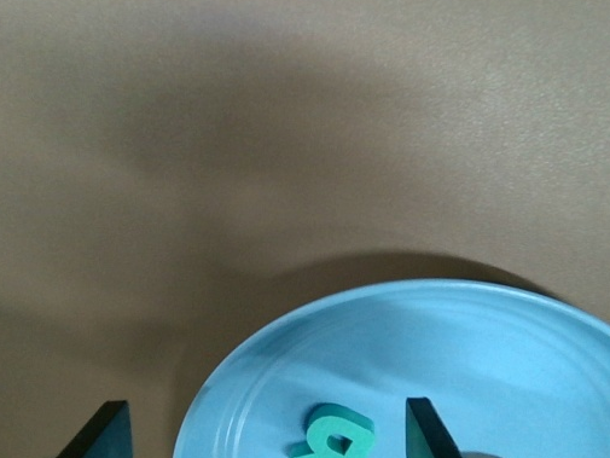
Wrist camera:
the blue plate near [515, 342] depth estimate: 16.8 cm
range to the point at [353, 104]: 15.8 cm
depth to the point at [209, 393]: 16.7 cm
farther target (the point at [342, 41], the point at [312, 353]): The point at [312, 353]
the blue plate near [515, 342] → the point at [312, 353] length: 7.4 cm
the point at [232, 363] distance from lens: 16.2 cm
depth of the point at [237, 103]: 16.3 cm
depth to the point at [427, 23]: 14.9 cm
